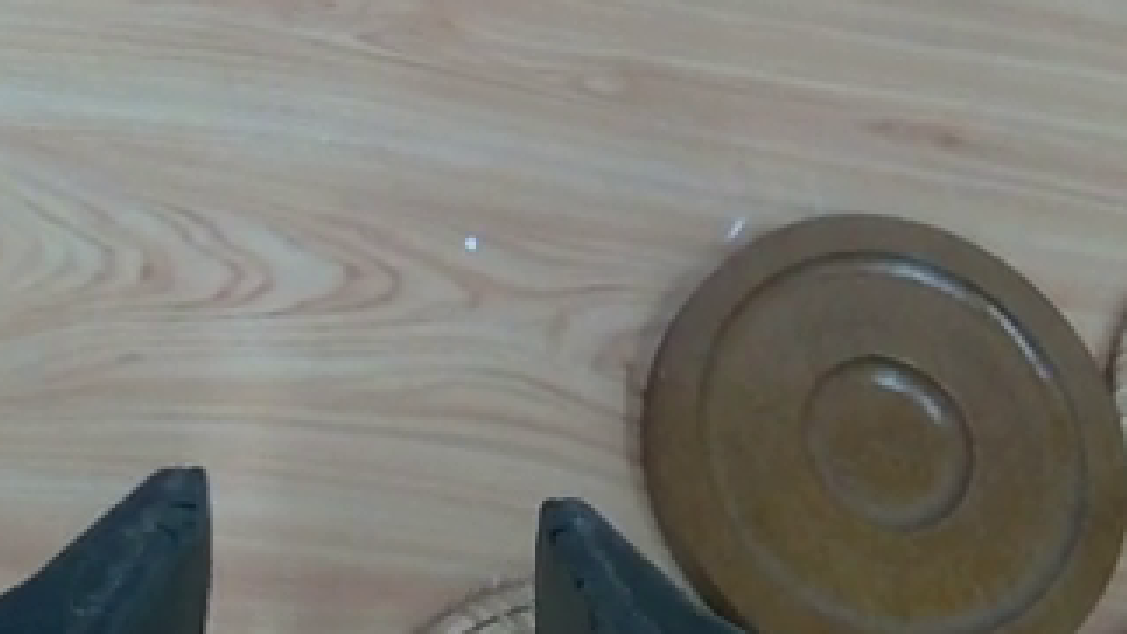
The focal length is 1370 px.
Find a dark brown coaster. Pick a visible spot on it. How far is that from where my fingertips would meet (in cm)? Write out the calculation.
Where the fingertips would meet: pixel (368, 519), depth ≈ 14.9 cm
Dark brown coaster: pixel (880, 422), depth ≈ 31.2 cm
Forward = object depth − fingertip depth = 31.2 − 14.9 = 16.3 cm
Right of the fingertips ≈ 11.6 cm
Down from the fingertips ≈ -0.2 cm
Straight-line distance = √(forward² + right² + down²) = √(16.3² + 11.6² + (-0.2)²) = 20.0 cm
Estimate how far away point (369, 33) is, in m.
0.33
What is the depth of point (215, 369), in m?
0.30
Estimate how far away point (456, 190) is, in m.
0.32
